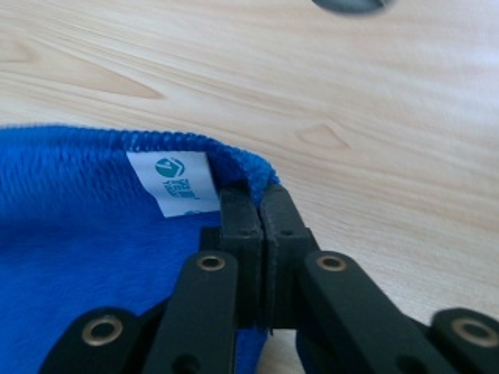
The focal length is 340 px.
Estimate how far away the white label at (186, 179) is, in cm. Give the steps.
Physical size ≈ 2.3 cm
Opposite edges: (143, 186), (211, 176)
Size in the image = √((211 − 143)² + (186 − 176)²) = 69 px
Distance = focal length × physical size / size in the image = 340 × 2.3 / 69 = 11.3 cm
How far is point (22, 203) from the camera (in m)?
0.11
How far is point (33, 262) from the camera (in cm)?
10.7
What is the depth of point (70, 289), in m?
0.10
